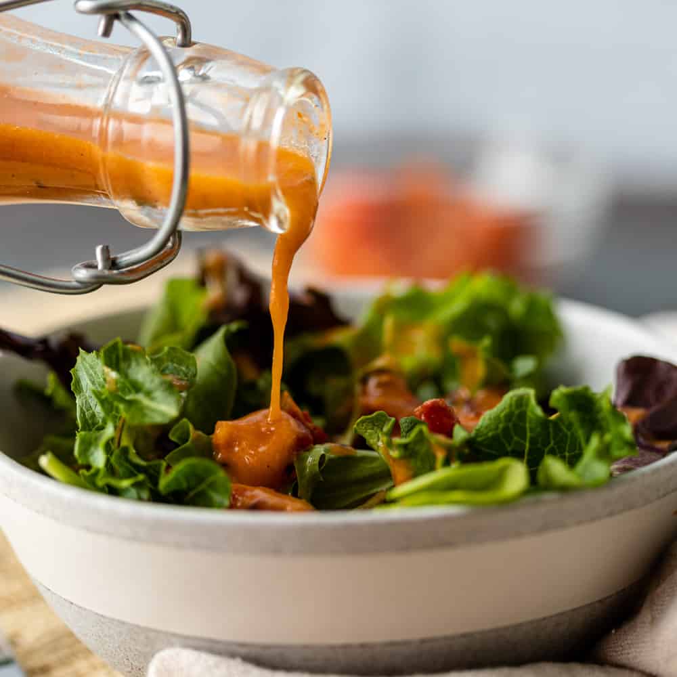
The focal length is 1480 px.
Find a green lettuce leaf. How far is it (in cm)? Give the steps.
Pixel: (555, 432)
Opposite edges: (466, 435), (632, 437)
Size in pixels = √((632 − 466)² + (437 − 435)²) = 166 px
Real size ≈ 3.3 cm
Depth = focal length × real size / size in pixels = 1480 × 3.3 / 166 = 29.4 cm
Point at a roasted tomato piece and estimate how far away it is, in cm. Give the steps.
Pixel: (260, 448)
Opposite edges: (214, 452), (312, 443)
Size in pixels = √((312 − 214)² + (452 − 443)²) = 98 px
Real size ≈ 2.1 cm
Depth = focal length × real size / size in pixels = 1480 × 2.1 / 98 = 31.7 cm
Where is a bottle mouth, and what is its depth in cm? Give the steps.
Pixel: (285, 143)
Opposite edges: (269, 229), (300, 68)
Size in pixels = √((300 − 269)² + (229 − 68)²) = 164 px
Real size ≈ 3.3 cm
Depth = focal length × real size / size in pixels = 1480 × 3.3 / 164 = 29.8 cm
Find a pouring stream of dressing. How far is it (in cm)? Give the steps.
Pixel: (280, 273)
Opposite edges: (268, 419), (311, 171)
Size in pixels = √((311 − 268)² + (419 − 171)²) = 252 px
Real size ≈ 5.4 cm
Depth = focal length × real size / size in pixels = 1480 × 5.4 / 252 = 31.7 cm
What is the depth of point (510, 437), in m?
0.29
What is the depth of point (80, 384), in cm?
30.6
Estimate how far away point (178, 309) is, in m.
0.42
